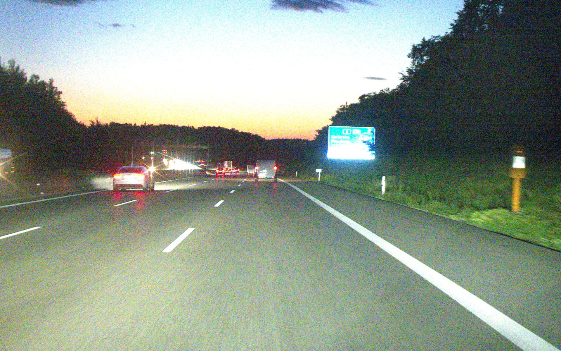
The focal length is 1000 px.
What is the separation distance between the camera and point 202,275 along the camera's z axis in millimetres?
13326

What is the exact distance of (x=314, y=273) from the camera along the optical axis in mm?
13668

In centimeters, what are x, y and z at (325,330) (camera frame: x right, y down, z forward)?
(42, 142, 905)

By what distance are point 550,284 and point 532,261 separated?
10.4 feet

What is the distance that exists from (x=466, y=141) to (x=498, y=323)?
5249cm

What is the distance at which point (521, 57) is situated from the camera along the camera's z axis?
1935 inches

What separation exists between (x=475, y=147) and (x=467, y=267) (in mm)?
37553

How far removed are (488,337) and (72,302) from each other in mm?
4454

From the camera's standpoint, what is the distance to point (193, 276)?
43.1ft

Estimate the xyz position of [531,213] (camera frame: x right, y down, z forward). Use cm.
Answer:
(619, 102, 2455)

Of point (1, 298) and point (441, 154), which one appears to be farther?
point (441, 154)

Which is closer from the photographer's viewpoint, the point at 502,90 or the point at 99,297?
the point at 99,297

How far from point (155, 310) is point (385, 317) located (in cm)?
234

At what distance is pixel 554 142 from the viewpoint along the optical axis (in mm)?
40459

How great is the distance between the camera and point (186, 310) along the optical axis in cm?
1013

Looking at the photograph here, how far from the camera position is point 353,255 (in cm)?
1638

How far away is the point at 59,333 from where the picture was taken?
8.74 meters

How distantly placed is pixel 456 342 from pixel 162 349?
8.24 ft

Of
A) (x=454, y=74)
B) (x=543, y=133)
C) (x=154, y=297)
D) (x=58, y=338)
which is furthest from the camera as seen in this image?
(x=454, y=74)

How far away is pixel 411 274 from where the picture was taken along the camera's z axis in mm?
13562

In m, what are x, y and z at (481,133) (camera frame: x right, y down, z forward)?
(10.20, -1.89, 50.23)

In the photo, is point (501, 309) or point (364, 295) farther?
point (364, 295)

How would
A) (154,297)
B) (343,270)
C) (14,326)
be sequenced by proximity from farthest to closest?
(343,270) → (154,297) → (14,326)
